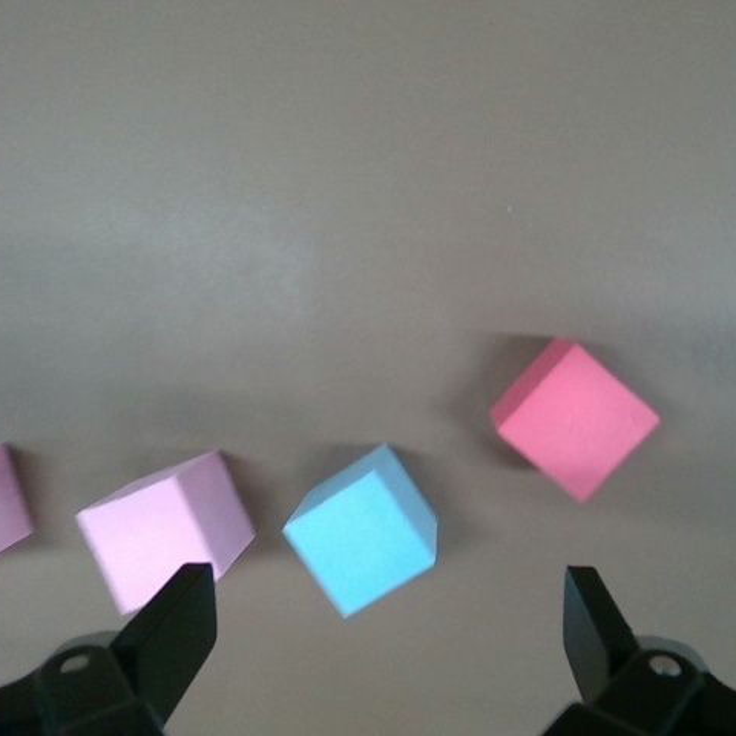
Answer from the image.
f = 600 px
Which side of the light blue block at x=362, y=529 is the inner side, facing the pink block at x=566, y=414, in the image, left or right? Return JSON.
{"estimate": "right"}
Swinging the camera right or left: which one points it more away from the pink block at x=566, y=414? Return JSON.
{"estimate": "left"}
